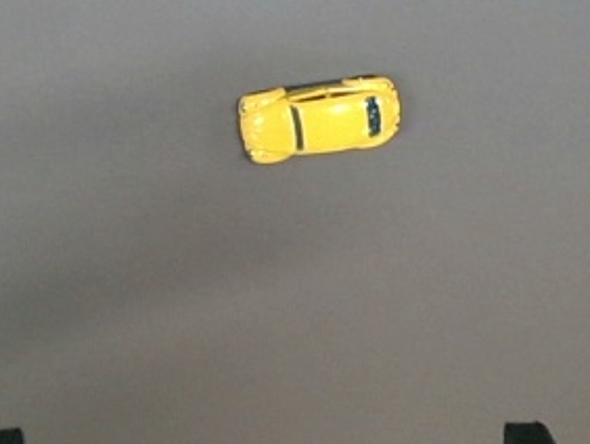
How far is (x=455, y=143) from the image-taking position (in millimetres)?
561

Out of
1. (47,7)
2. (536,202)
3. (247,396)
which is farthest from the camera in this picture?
(247,396)

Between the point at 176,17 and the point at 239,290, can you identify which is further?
the point at 239,290

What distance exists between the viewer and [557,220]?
58.0 cm

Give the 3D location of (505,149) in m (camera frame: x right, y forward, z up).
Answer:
(0.148, 0.563, 0.051)

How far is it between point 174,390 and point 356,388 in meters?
0.135

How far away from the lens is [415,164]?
1.856 feet

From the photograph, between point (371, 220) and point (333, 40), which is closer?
point (333, 40)

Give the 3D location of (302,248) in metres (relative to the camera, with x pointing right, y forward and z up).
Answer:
(0.006, 0.583, -0.018)

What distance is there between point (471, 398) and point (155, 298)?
0.248 meters

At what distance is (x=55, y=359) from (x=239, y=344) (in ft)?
0.439

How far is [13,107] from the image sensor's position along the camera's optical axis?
21.61 inches

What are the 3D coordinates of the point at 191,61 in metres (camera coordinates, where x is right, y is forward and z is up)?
(-0.070, 0.541, 0.108)

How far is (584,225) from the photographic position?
58.1 cm

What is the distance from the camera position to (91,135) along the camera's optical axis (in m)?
0.555

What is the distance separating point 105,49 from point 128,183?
9.4 centimetres

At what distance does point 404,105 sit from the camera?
21.77 inches

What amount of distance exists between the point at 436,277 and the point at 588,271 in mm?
113

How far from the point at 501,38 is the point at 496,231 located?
0.452ft

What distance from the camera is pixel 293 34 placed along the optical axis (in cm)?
53.7

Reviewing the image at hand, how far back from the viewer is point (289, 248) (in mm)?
583

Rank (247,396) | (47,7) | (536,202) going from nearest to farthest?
1. (47,7)
2. (536,202)
3. (247,396)

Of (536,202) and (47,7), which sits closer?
(47,7)
